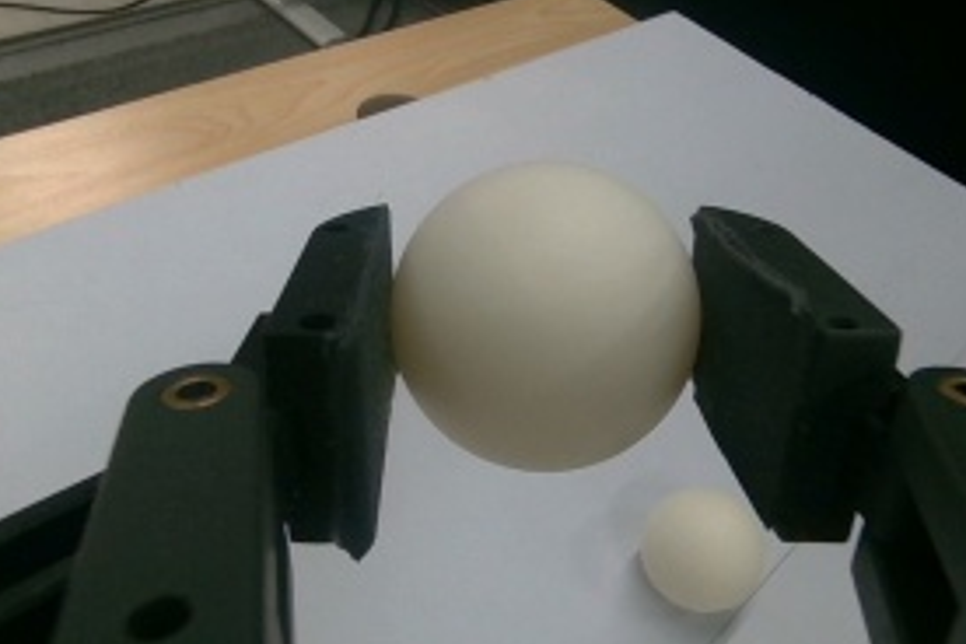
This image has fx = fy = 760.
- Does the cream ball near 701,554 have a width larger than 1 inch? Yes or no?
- Yes.
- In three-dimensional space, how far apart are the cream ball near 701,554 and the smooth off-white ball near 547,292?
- Roughly 6.6 inches.
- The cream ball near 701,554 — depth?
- Roughly 9.3 inches.
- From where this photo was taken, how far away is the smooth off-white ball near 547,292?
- Roughly 3.9 inches.
